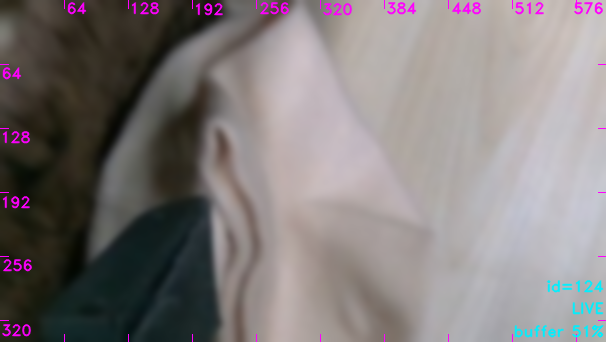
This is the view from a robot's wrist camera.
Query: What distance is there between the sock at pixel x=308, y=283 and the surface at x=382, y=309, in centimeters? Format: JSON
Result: {"estimate_cm": 2.5}
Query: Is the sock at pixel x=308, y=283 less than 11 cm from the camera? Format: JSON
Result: {"estimate": false}
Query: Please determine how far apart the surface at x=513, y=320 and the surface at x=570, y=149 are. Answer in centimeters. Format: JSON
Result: {"estimate_cm": 6.5}
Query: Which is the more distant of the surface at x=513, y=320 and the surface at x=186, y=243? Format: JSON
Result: {"estimate": "surface at x=513, y=320"}
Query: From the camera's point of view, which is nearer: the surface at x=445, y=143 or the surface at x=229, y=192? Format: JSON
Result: {"estimate": "surface at x=229, y=192"}
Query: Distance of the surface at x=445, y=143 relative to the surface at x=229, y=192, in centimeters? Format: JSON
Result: {"estimate_cm": 8.9}
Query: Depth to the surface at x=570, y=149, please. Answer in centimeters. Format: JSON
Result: {"estimate_cm": 21.4}
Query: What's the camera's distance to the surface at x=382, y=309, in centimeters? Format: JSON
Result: {"estimate_cm": 18.8}
